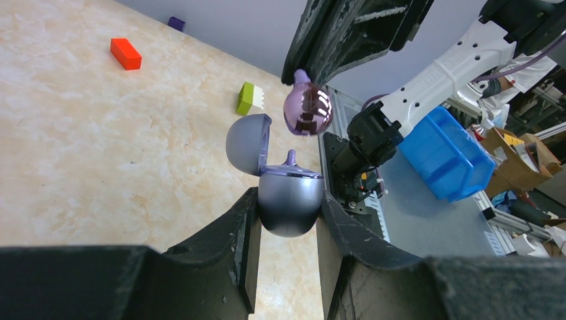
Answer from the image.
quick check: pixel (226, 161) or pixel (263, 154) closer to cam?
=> pixel (263, 154)
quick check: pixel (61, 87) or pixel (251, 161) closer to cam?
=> pixel (251, 161)
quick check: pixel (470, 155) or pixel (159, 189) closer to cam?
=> pixel (159, 189)
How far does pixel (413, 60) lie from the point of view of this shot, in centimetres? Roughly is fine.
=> 76
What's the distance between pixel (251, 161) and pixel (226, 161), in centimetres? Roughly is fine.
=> 35
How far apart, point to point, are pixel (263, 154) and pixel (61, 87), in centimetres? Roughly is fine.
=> 42
